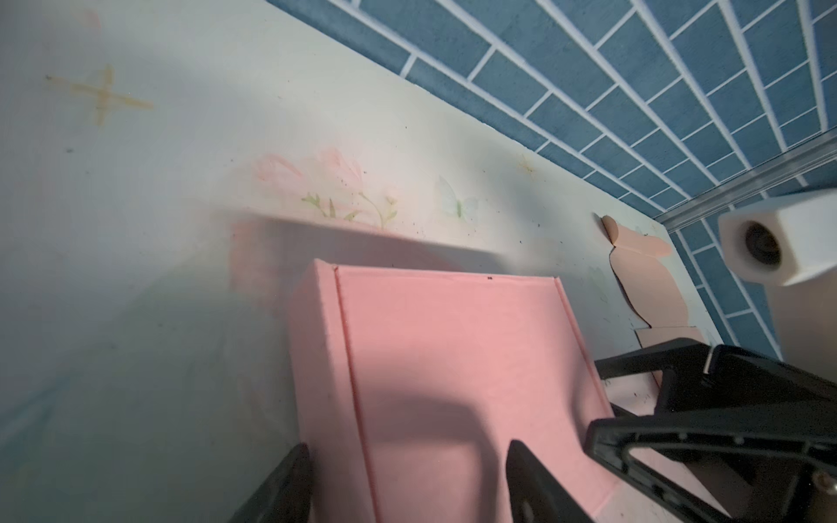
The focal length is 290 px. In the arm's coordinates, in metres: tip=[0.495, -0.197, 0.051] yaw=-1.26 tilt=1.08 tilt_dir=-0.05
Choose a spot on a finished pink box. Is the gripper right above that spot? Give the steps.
Finished pink box: at (443, 365)
Where the gripper would land: (404, 456)
Error right in the image ≈ 0.010 m
Error up in the image ≈ 0.026 m
Image right, in the arm's axes = (cos(yaw), sin(yaw)) = (cos(-1.26), sin(-1.26)) = (0.306, -0.952)
Image up, in the arm's axes = (-sin(yaw), cos(yaw)) = (0.952, 0.306)
Move = error right × image right + error up × image up = 0.010 × (0.306, -0.952) + 0.026 × (0.952, 0.306) = (0.028, -0.002) m
Goal = tip + move = (0.495, -0.197) + (0.028, -0.002) = (0.523, -0.199) m
Distance to move = √(0.028² + (-0.002)²) = 0.028 m
Lined up (within 0.02 m)? 0.028 ≥ 0.02, so no
